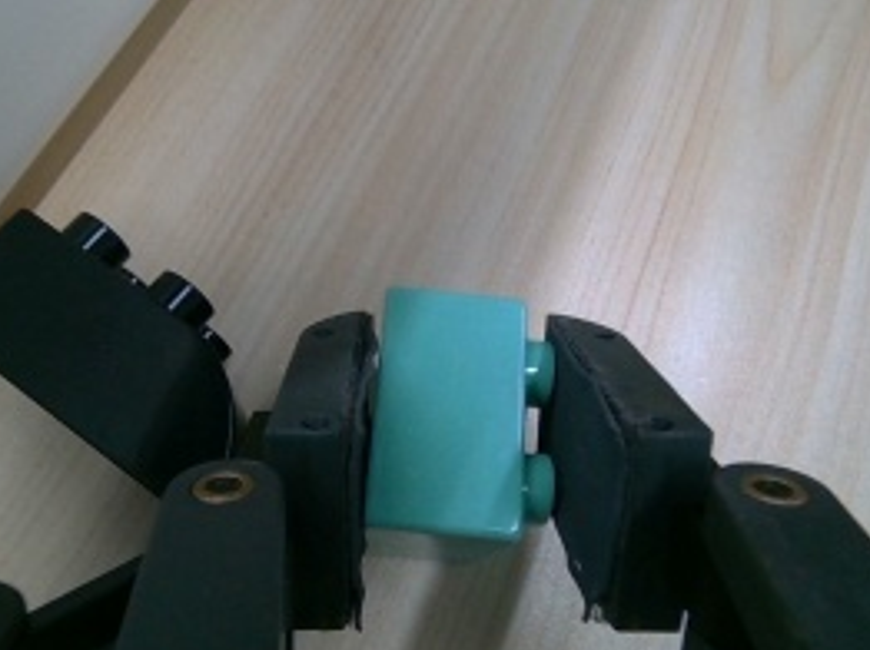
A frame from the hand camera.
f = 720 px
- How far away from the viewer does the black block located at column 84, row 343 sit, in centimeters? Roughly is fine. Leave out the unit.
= 9
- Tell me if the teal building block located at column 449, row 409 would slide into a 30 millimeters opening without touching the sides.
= yes
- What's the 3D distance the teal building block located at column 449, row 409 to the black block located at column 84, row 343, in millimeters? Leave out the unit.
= 48
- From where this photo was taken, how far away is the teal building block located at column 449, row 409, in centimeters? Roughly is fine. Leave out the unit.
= 8
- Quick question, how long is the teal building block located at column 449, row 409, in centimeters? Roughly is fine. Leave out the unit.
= 3
